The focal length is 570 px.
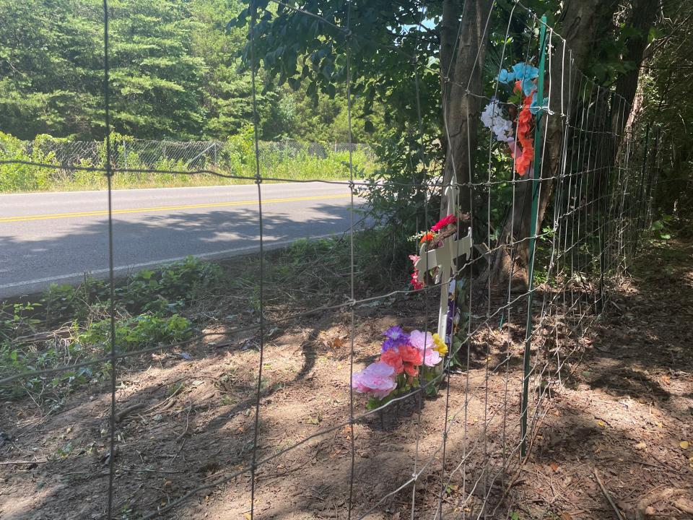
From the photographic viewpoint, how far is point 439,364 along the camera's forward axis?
9.43 ft

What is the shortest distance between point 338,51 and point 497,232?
6.54 ft

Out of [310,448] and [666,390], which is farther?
[666,390]

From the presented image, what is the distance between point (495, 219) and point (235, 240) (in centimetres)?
331

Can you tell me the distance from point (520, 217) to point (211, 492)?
2542mm

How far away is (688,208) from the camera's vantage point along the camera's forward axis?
7.60 meters

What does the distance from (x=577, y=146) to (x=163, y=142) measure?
2.59 meters

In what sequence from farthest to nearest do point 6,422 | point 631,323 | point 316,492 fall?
point 631,323, point 6,422, point 316,492

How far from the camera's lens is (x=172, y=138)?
3.57m

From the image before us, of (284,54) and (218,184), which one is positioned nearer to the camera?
(284,54)

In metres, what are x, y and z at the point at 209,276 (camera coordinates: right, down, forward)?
(-1.16, 0.14, 4.86)

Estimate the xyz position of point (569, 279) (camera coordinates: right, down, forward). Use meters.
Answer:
(1.47, 0.13, 3.77)

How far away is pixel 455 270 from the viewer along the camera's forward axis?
2.71 metres

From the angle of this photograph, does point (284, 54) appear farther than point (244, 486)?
Yes

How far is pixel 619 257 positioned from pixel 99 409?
170 inches

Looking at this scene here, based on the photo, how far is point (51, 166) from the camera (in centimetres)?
110

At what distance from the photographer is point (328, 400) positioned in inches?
116

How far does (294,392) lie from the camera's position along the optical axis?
3.07 metres

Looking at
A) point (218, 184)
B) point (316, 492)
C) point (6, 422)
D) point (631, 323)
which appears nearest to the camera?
point (316, 492)

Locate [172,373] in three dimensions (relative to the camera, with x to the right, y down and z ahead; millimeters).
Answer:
(-1015, 661, 3344)

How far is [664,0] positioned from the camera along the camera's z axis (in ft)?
19.3

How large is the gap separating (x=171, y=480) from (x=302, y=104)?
3118mm

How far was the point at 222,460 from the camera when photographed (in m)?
2.44
